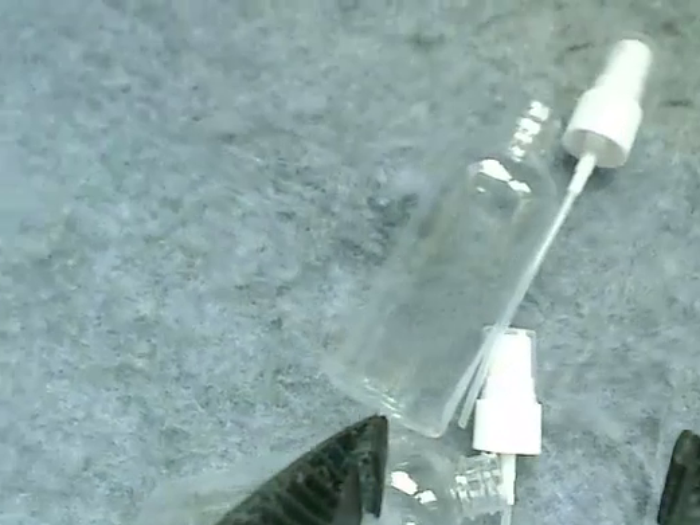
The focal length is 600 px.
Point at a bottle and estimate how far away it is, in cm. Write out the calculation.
Pixel: (460, 267)
Edge pixels: (407, 226), (523, 294)
Size in the image = √((523 − 407)² + (294 − 226)²) = 134 px
Real size ≈ 4.9 cm
Depth = focal length × real size ÷ size in the image = 600 × 4.9 ÷ 134 = 21.9 cm
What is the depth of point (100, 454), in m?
0.219
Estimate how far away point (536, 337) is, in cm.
21.5
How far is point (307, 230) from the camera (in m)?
0.221
